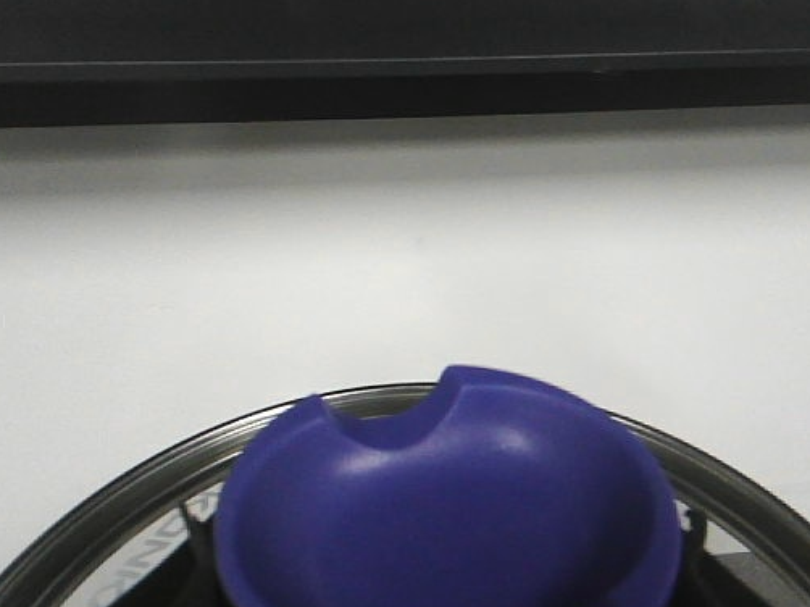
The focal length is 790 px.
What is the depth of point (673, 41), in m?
0.326
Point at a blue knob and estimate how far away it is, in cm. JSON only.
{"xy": [462, 552], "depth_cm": 10.6}
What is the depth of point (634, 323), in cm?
44.0
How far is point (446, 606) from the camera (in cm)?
10.1
